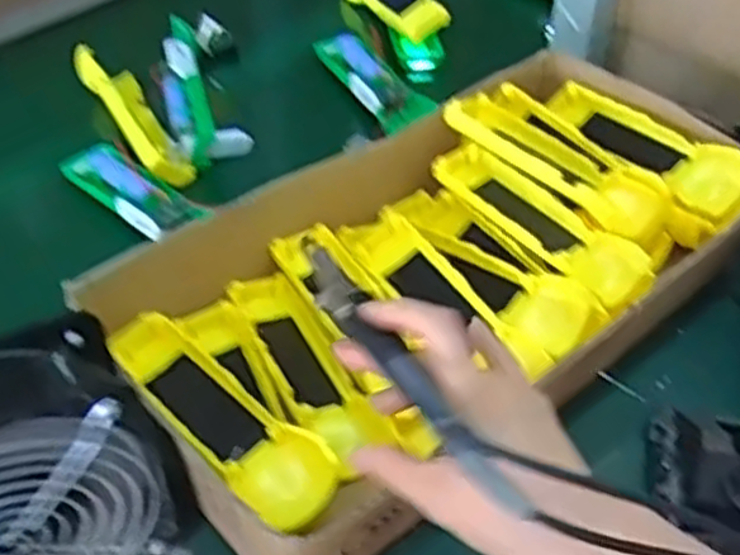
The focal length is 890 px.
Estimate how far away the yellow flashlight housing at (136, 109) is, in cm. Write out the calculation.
Endpoints: (79, 43), (185, 187)
True size ≈ 14.5 cm
Size in the image = √((185 - 79)² + (187 - 43)²) = 179 px
Distance from the camera = focal length · true size / size in the image = 890 · 14.5 / 179 = 72.1 cm
